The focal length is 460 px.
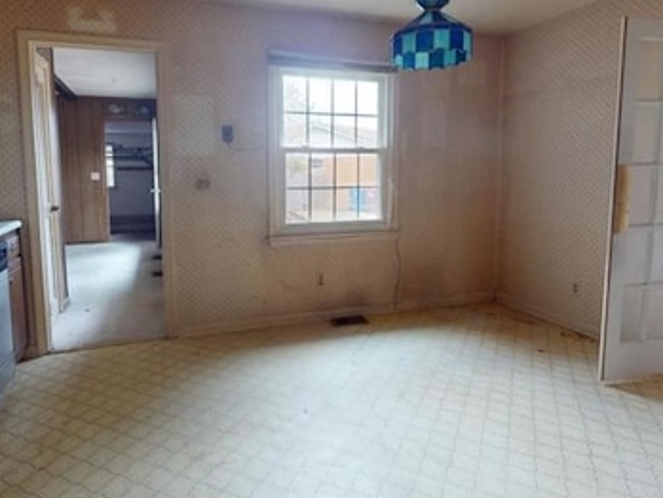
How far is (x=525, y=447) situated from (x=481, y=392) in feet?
1.63

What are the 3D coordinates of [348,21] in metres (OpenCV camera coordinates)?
(0.12, -1.75, 3.43)

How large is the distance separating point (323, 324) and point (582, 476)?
2.04 meters

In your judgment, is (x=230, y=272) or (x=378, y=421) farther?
(x=230, y=272)

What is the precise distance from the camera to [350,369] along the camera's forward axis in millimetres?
2900

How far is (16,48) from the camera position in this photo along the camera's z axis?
2.67 meters

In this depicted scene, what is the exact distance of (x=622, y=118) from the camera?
2.48 m

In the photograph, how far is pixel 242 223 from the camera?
341cm

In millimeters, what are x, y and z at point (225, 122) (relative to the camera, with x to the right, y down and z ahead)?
(-776, -916, 3231)

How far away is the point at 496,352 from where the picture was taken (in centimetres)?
320

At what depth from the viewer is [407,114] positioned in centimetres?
376

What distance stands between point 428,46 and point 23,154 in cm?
252

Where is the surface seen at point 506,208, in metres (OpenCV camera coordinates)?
(1.54, -0.38, 4.18)

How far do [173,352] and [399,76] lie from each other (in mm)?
2693

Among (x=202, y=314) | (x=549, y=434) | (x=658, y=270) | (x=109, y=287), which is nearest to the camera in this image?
(x=549, y=434)

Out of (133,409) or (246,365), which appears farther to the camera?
(246,365)

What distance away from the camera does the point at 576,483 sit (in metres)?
1.94

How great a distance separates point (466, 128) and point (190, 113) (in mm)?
2307

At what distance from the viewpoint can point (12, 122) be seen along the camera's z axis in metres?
2.74

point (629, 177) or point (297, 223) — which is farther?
point (297, 223)

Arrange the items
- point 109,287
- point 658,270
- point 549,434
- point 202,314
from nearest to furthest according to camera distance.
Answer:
point 549,434 < point 658,270 < point 202,314 < point 109,287

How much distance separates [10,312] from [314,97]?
98.2 inches

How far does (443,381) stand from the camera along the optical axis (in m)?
2.78
